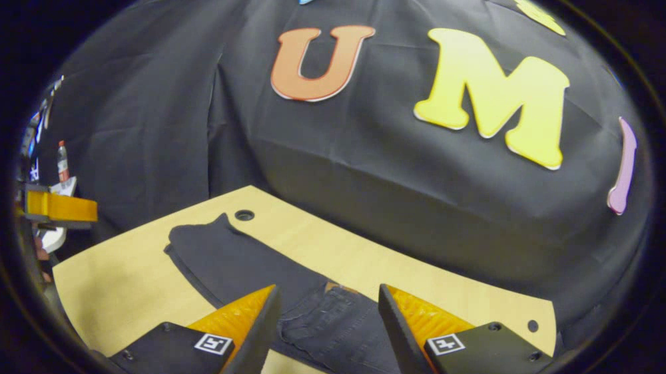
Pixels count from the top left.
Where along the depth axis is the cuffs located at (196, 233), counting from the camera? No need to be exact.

I'd estimate 0.39m.

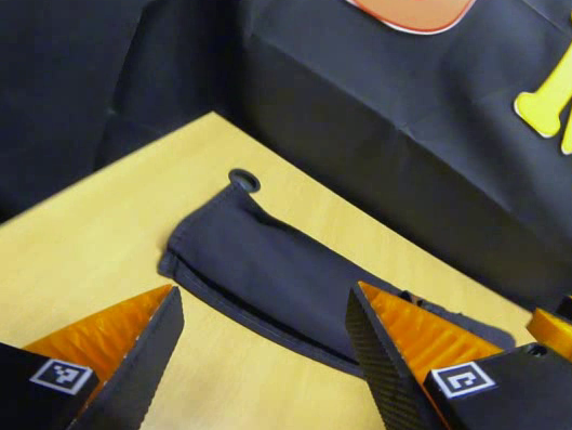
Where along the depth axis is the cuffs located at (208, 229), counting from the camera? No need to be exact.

I'd estimate 0.38m.

